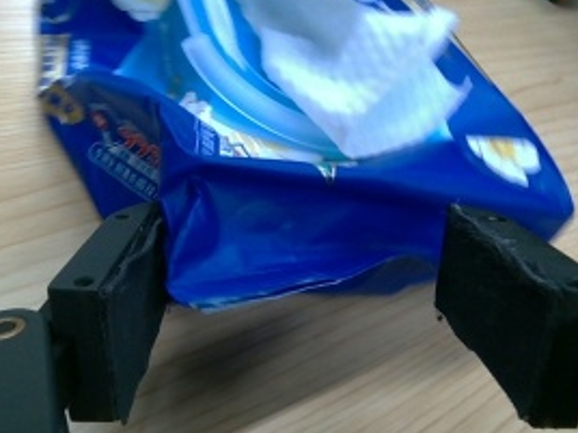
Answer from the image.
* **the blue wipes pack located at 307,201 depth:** 10.4 cm
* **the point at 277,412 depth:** 11.8 cm
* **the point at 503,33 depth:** 28.9 cm
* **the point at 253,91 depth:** 12.1 cm
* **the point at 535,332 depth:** 7.3 cm
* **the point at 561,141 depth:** 23.8 cm
